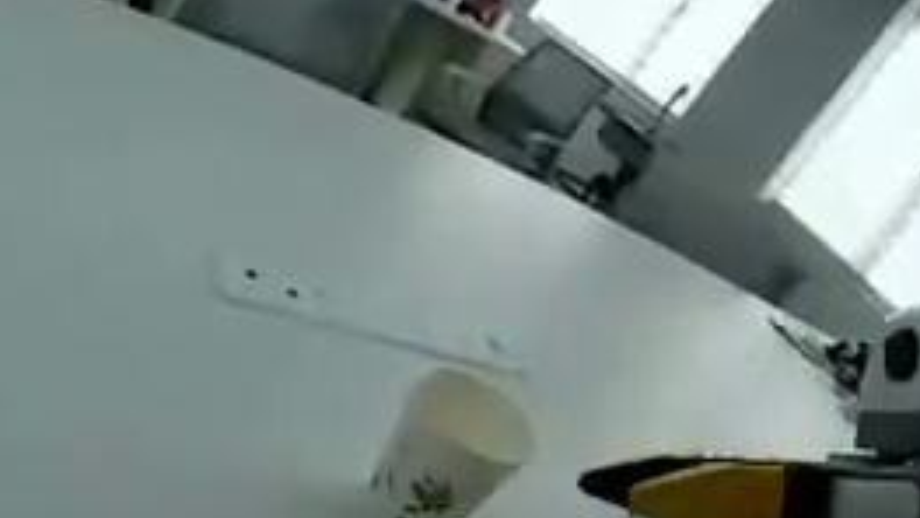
- the cup span: 91 millimeters
- the cup span across: 61 millimeters
- the cup depth: 351 millimeters
